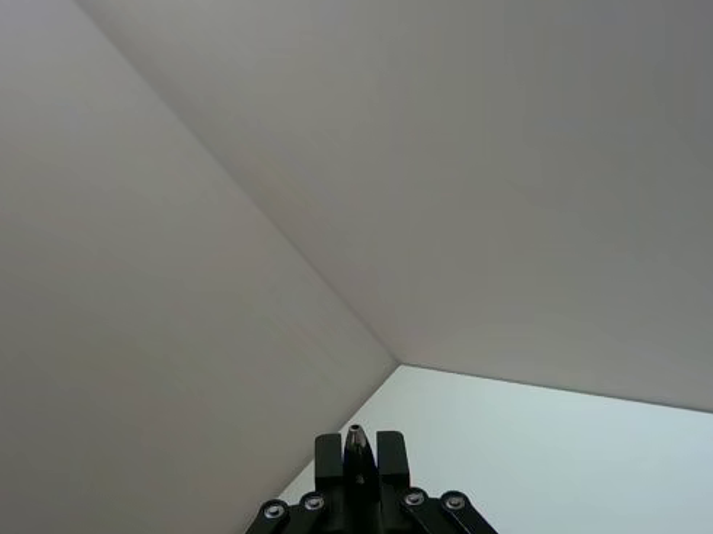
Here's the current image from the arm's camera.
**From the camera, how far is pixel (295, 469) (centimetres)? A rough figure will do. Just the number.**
88

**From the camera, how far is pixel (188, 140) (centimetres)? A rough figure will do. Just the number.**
87

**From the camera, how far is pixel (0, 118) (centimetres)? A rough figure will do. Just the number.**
78

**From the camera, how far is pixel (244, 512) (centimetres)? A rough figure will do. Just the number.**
84

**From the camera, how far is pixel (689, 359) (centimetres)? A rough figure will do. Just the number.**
40

